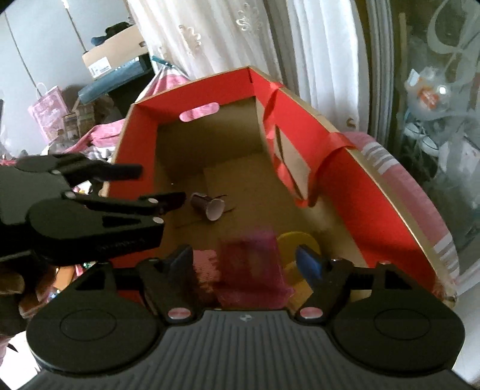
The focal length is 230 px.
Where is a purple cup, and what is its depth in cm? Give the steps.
Pixel: (208, 205)
Opposite edges: (190, 204), (224, 211)
Size in the image = sqrt((224 - 190)^2 + (211 - 204)^2) = 35 px
Physical size: about 7.4 cm
Distance = focal length * physical size / size in the image = 230 * 7.4 / 35 = 48.6 cm
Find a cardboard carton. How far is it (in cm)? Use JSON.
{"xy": [111, 58], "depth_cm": 56.0}
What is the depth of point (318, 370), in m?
0.036
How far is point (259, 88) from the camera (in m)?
0.394
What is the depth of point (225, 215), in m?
0.472
